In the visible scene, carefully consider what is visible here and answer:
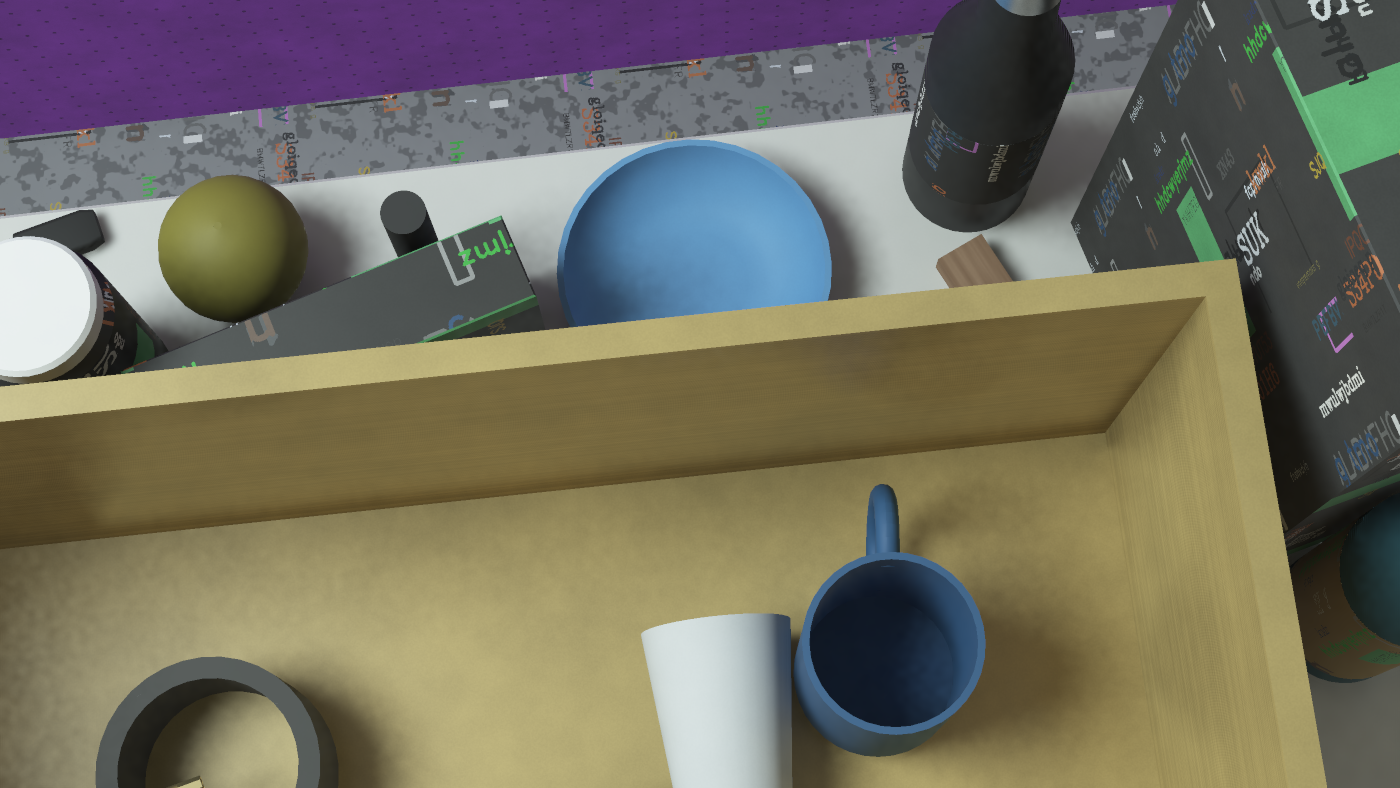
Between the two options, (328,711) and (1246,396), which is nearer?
(1246,396)

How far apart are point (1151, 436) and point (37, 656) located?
49.7 cm

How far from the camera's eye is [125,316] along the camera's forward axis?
94.4 centimetres

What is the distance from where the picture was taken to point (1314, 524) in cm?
91.1

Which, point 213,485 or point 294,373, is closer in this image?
point 294,373

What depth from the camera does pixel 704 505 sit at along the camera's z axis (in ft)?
3.334

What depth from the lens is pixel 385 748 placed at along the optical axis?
990 millimetres

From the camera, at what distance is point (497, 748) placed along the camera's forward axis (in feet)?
3.248

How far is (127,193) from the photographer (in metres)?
1.778

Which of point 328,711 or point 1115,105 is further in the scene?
point 1115,105

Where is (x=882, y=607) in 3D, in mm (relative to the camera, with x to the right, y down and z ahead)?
(81, 95, 1000)

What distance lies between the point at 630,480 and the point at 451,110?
840 millimetres

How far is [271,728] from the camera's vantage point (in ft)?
3.257

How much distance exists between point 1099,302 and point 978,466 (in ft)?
0.716

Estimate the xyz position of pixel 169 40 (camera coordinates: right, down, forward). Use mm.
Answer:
(-390, -260, 1650)

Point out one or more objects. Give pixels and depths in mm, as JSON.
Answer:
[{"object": "mug", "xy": [887, 645], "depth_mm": 996}]

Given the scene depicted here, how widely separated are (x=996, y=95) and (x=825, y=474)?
8.08 inches

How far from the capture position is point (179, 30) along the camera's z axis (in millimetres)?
1635
